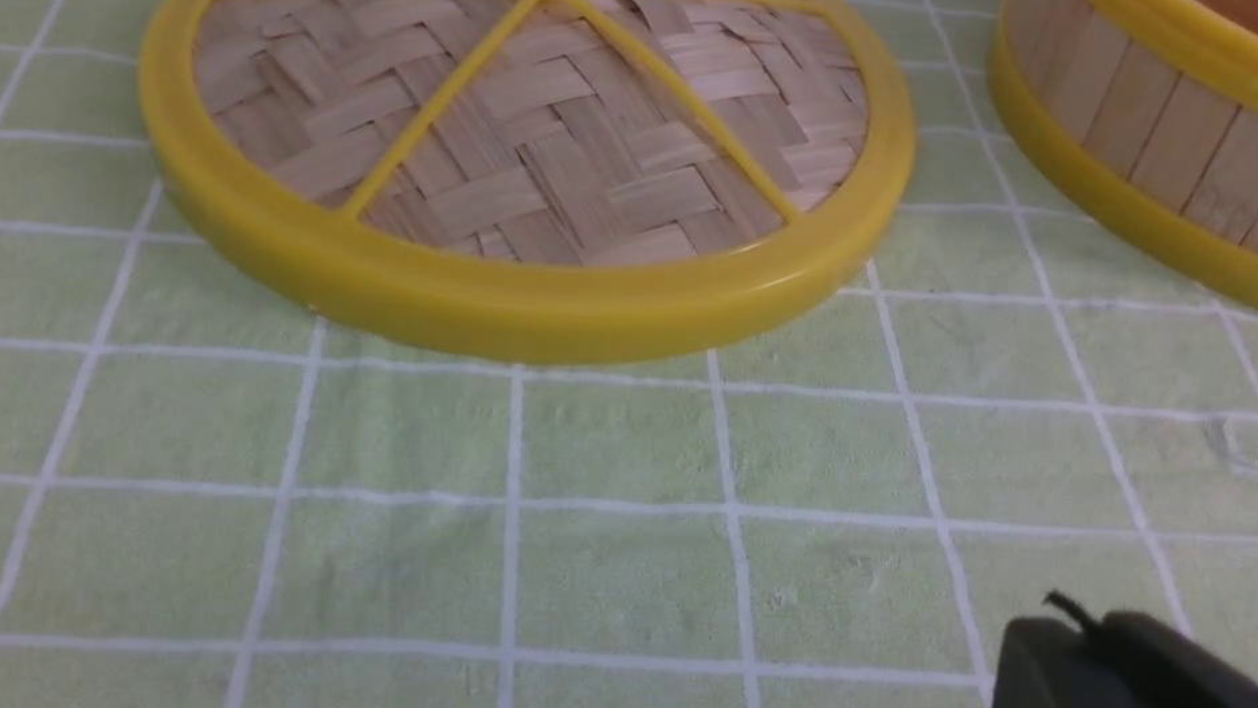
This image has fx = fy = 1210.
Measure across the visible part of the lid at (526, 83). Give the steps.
Actual span ≈ 18.8 cm
Endpoints: (194, 76), (863, 91)
Span in the image = √((863 - 194)² + (91 - 76)²) = 669 px
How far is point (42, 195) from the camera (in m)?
0.31
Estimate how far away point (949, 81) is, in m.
0.41
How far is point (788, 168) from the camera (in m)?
0.32
